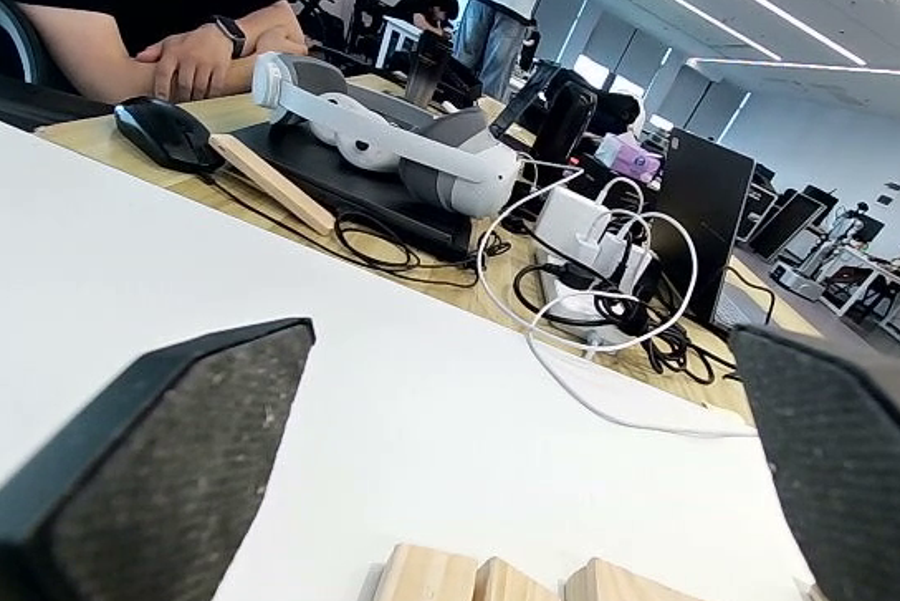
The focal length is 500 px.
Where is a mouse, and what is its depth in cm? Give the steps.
Pixel: (161, 129)
Edges: (127, 101), (214, 171)
Size in pixels = sqrt((214 - 127)**2 + (171 - 101)**2) = 112 px
Physical size ~ 9.8 cm
Depth = focal length * physical size / size in pixels = 500 * 9.8 / 112 = 43.8 cm
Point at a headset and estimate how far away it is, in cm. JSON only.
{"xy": [386, 126], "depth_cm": 52.9}
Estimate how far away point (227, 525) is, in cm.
6.9
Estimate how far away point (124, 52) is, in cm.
64.1
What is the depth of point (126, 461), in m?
0.052
